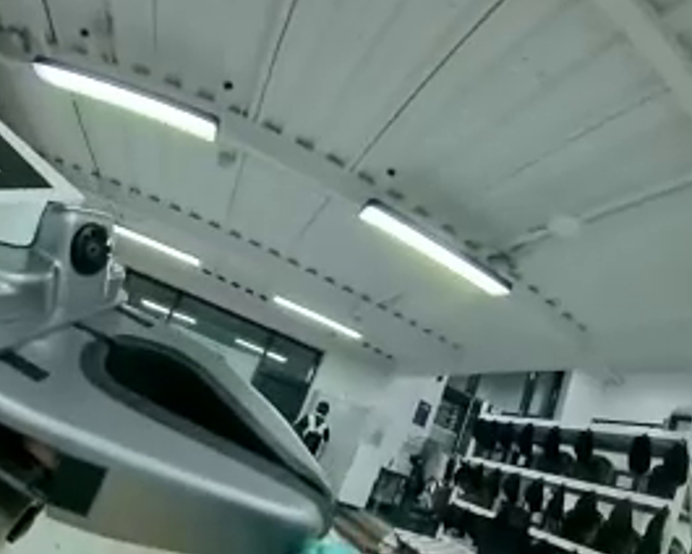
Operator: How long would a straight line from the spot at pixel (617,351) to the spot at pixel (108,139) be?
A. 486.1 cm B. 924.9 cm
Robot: A.
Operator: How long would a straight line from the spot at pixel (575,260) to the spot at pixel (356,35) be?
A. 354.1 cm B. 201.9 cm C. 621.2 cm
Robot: B.
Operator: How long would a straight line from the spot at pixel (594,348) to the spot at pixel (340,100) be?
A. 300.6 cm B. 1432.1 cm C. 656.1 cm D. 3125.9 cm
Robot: A.
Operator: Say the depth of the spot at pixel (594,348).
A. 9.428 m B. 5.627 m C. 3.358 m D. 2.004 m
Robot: C.
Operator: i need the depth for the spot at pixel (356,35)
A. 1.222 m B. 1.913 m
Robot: B.
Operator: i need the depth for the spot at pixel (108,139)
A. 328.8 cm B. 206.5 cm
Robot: A.
